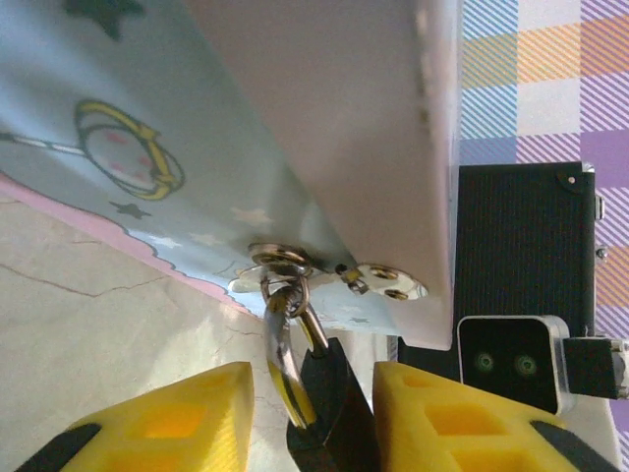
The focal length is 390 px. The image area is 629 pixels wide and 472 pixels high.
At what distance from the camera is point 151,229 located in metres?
0.087

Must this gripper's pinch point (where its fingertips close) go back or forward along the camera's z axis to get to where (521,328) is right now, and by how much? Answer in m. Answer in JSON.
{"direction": "forward", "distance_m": 0.062}

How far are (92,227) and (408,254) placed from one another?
71mm

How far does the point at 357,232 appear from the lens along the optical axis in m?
0.075

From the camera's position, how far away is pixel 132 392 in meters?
0.102

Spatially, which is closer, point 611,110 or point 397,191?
point 397,191

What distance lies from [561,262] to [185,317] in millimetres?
428

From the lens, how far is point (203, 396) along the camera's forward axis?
0.237 feet

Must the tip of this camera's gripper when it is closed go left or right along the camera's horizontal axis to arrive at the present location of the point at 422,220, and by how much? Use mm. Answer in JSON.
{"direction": "right", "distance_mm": 18}

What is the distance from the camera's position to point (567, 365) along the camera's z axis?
0.468 feet

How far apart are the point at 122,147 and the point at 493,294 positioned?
0.455 meters

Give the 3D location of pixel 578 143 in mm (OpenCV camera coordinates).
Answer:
(421, -146, 600)

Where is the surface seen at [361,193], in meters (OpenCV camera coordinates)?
(0.008, -0.007, 0.063)

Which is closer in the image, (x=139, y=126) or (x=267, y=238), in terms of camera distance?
(x=139, y=126)

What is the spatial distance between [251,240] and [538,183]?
443 millimetres

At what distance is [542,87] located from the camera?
2.054 ft

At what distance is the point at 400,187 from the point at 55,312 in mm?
76

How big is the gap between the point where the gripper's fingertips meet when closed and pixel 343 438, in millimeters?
15

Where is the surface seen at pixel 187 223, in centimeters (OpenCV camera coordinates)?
(-2.6, -0.3, 8.3)

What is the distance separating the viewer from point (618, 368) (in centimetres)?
14.1

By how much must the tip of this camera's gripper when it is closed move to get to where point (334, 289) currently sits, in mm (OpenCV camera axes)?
(5, -19, 16)

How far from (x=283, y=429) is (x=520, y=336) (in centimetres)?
11.8

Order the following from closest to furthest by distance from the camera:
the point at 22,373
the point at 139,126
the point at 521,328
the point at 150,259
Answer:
the point at 139,126 → the point at 22,373 → the point at 150,259 → the point at 521,328

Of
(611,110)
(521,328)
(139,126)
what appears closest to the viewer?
(139,126)

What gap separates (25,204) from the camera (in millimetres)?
77

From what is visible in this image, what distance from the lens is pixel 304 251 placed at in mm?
87

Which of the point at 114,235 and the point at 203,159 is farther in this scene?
the point at 114,235
